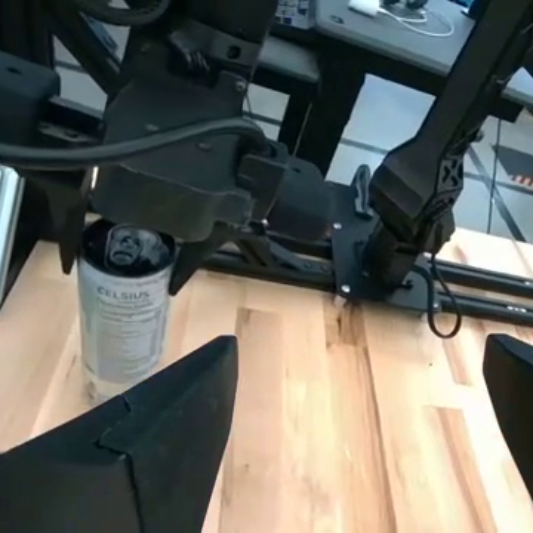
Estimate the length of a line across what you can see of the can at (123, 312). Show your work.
True size ≈ 5.0 cm
Edges: (80, 308), (165, 317)
Apparent size = √((165 - 80)² + (317 - 308)²) = 85 px
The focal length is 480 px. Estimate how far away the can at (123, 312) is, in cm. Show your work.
Depth = focal length · true size / apparent size = 480 · 5.0 / 85 = 28.2 cm
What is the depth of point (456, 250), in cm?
67.8
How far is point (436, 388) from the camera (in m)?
0.487
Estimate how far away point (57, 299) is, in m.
0.421
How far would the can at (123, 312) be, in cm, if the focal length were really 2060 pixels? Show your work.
Depth = focal length · true size / apparent size = 2060 · 5.0 / 85 = 121.2 cm
